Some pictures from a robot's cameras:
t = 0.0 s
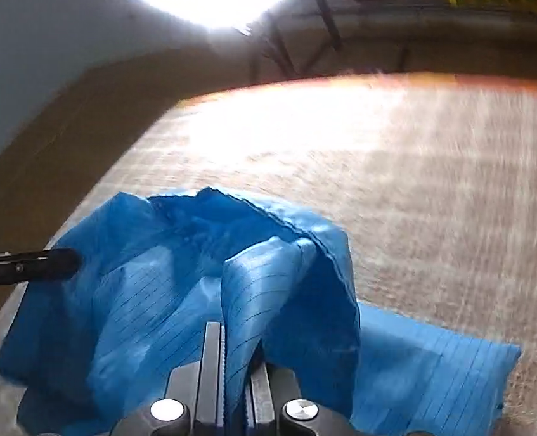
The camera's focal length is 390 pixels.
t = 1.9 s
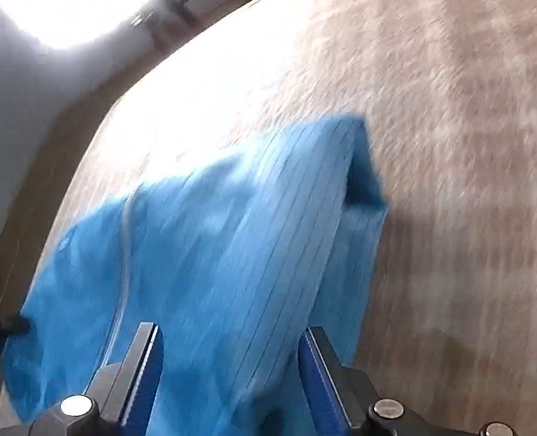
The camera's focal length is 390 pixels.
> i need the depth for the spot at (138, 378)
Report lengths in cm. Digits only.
8.5
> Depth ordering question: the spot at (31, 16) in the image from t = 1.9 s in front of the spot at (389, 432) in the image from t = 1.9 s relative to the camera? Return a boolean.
False
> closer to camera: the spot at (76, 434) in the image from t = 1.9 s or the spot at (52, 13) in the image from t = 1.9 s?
spot at (76, 434) in the image from t = 1.9 s
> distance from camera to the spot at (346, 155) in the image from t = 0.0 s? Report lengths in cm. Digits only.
30.8
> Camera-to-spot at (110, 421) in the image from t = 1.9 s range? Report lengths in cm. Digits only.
6.7
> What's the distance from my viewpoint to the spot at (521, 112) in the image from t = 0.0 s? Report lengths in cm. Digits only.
27.0
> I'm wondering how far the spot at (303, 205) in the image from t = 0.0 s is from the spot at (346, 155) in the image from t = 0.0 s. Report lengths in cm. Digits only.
6.0
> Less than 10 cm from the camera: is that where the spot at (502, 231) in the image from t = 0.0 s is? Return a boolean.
False
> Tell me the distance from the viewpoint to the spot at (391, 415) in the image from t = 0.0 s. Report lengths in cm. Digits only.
14.5
